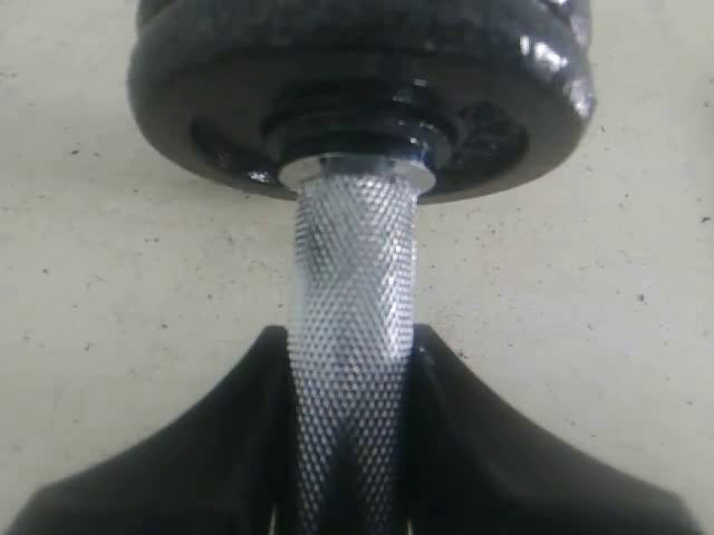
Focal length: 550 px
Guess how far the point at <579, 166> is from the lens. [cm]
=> 22.1 centimeters.
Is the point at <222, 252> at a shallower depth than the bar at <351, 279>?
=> No.
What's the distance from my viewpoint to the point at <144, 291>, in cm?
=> 17.0 centimeters.
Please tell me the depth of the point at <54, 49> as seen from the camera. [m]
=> 0.185 meters.
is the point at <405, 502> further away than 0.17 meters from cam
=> No.
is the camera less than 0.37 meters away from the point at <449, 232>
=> Yes.
